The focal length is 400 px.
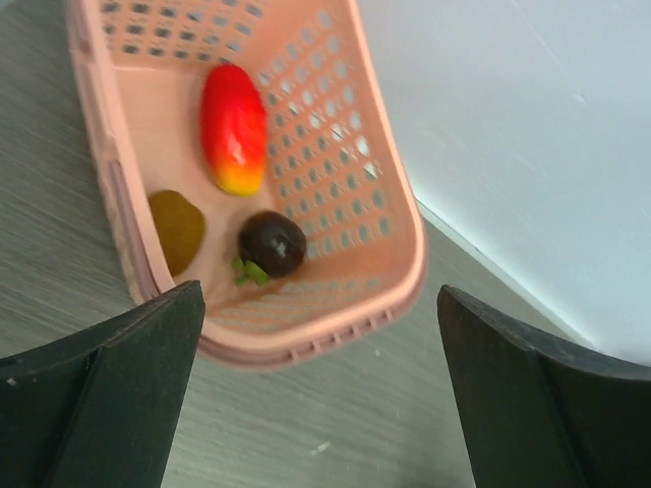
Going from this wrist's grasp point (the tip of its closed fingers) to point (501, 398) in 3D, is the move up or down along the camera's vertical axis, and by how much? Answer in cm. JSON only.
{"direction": "down", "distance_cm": 2.0}

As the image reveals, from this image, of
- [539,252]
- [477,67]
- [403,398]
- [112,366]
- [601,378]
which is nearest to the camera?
[601,378]

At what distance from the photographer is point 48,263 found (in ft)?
0.983

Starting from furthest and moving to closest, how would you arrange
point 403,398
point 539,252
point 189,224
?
point 539,252, point 403,398, point 189,224

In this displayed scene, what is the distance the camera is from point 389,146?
11.78 inches

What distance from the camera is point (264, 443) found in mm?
368

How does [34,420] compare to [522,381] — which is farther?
[522,381]

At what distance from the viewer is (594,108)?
0.388 metres

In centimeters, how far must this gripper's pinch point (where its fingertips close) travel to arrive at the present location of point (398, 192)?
16.9

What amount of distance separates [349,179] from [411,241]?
80mm

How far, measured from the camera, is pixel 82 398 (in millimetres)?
75

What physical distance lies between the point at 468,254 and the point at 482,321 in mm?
544

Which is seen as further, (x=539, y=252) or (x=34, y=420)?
(x=539, y=252)

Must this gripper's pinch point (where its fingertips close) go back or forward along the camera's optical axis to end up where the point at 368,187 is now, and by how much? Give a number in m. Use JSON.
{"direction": "forward", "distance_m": 0.169}

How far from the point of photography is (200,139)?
36.1 centimetres

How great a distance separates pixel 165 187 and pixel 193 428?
0.211 metres

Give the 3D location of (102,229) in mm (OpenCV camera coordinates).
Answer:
(-184, -14, 326)

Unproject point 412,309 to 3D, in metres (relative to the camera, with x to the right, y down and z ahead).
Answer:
(0.113, 0.083, 0.520)

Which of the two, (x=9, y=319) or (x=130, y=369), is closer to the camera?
(x=130, y=369)

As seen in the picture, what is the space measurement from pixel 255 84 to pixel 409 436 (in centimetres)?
43.1

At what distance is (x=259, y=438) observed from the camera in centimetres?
36.7

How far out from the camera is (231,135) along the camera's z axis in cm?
34.9

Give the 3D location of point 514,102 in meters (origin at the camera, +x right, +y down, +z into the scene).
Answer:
(0.195, -0.149, 0.410)

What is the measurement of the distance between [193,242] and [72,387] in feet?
0.933

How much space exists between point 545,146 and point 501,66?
4.60 inches

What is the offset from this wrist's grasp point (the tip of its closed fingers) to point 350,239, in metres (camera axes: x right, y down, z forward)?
(0.023, -0.022, 0.193)

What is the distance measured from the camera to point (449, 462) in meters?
0.501
